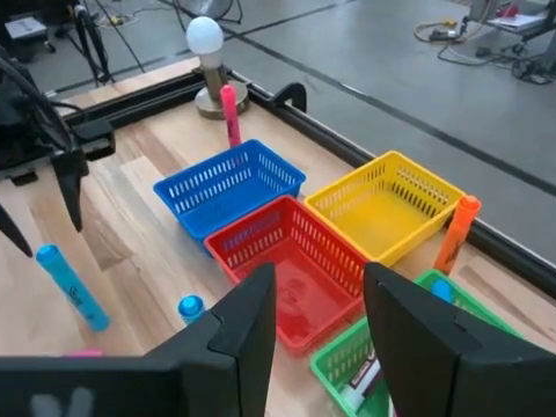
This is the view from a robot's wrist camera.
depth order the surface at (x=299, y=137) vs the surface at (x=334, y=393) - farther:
the surface at (x=299, y=137)
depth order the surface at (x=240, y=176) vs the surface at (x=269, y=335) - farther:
the surface at (x=240, y=176)
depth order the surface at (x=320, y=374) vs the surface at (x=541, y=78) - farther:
the surface at (x=541, y=78)
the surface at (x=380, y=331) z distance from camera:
9 centimetres
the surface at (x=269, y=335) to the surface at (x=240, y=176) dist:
45 centimetres
